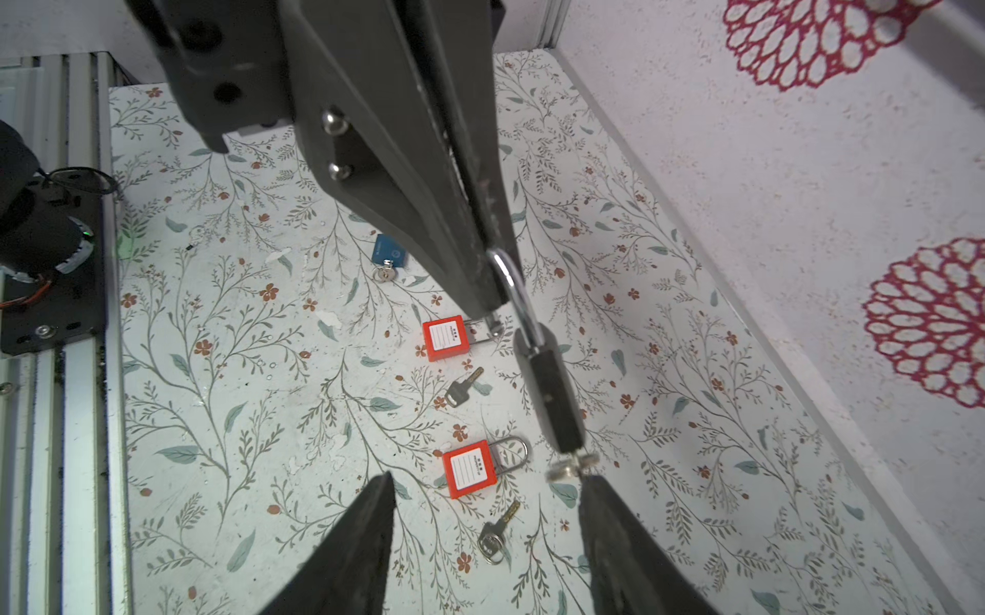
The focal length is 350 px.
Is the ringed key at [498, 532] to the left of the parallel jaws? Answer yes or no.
No
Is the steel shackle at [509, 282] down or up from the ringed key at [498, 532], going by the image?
Up
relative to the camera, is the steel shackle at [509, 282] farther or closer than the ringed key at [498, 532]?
Closer
